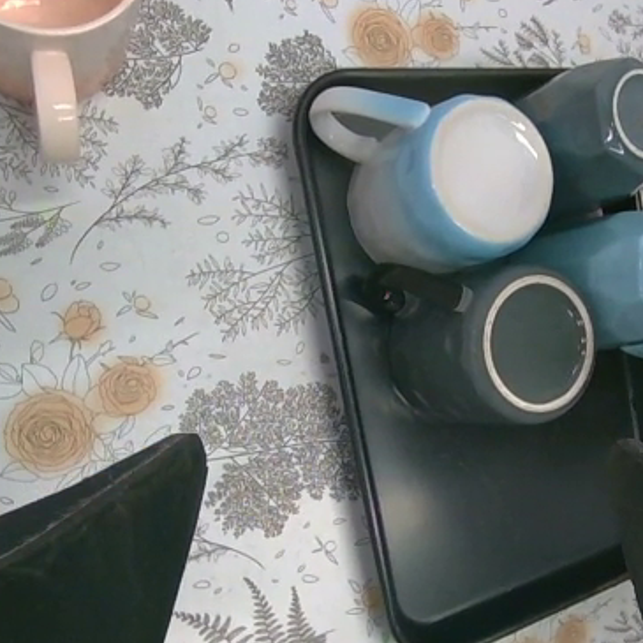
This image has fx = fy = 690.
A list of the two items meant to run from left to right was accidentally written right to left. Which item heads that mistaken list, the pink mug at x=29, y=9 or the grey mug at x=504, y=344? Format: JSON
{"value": "the grey mug"}
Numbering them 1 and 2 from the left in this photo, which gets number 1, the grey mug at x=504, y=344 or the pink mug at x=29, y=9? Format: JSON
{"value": "the pink mug"}
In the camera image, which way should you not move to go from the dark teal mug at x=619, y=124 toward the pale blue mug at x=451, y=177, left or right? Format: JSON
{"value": "right"}
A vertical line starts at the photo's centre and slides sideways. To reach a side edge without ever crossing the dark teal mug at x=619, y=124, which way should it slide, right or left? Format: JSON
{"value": "left"}
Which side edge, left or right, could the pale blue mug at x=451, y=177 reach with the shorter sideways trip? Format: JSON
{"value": "right"}
